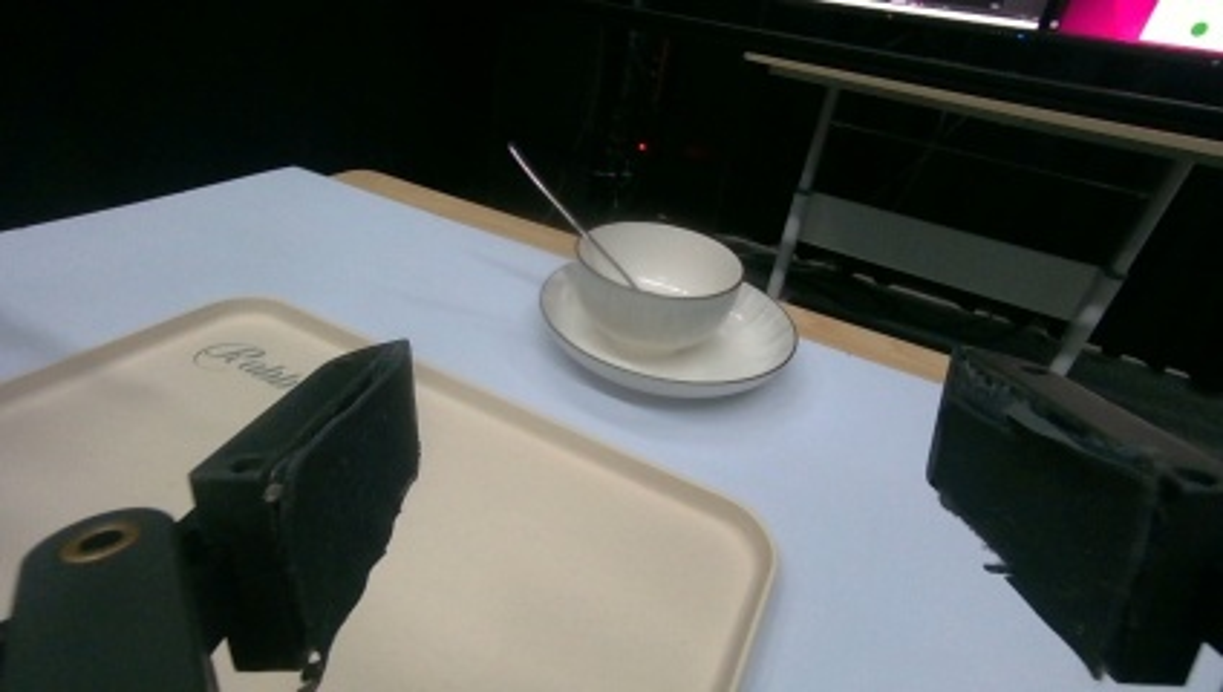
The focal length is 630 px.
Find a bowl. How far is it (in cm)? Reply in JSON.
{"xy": [659, 318], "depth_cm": 37.8}
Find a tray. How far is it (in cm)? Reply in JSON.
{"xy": [572, 578], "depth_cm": 27.4}
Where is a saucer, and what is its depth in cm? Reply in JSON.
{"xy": [745, 353], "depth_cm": 43.4}
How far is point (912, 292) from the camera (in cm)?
208.2
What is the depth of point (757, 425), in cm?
39.2
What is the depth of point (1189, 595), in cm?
5.8
